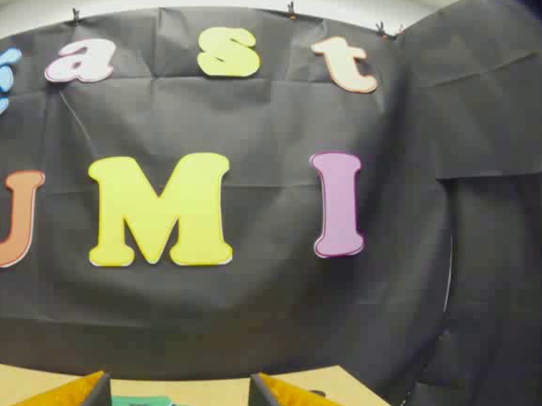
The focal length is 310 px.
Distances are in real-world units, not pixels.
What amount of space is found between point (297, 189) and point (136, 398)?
729 mm

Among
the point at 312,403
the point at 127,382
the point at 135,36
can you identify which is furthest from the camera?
the point at 135,36

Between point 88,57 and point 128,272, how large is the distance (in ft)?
2.67

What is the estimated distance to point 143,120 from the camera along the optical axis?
766 millimetres

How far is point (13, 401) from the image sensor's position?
32.3 centimetres

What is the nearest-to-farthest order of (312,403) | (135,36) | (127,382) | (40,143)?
1. (312,403)
2. (127,382)
3. (40,143)
4. (135,36)

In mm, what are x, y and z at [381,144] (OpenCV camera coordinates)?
(365, -217, 910)

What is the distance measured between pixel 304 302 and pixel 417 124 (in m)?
0.80

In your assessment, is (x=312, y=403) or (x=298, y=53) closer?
(x=312, y=403)

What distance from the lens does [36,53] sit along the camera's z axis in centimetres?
71.0

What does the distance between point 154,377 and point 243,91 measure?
0.97 meters

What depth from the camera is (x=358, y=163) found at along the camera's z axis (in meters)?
0.88

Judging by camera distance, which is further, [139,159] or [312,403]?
[139,159]

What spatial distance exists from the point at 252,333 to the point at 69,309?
19.49 inches

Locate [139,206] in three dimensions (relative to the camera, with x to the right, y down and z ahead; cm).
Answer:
(-32.8, 0.4, 70.7)

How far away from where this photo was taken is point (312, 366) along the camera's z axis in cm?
76.7

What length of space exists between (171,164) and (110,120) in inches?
9.52

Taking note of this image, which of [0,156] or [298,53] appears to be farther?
[298,53]

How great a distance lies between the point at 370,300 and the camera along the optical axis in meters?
0.83

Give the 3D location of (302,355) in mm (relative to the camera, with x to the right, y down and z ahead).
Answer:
(120, 485, 764)

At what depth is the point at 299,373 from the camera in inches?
28.13

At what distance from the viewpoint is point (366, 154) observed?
89.2 centimetres

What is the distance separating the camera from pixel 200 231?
73.8cm
